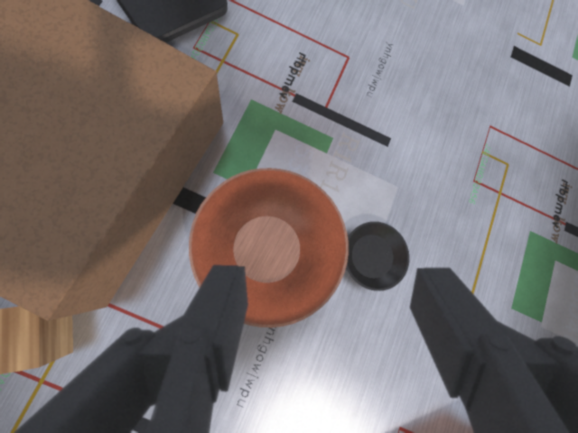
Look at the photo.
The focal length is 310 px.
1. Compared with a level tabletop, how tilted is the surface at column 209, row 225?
58 deg.
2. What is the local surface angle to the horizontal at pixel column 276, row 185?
60 deg.
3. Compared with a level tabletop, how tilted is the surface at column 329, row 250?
57 deg.
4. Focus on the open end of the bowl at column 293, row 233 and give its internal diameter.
95 mm.
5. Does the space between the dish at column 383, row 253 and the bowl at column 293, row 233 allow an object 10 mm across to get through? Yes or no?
Yes.
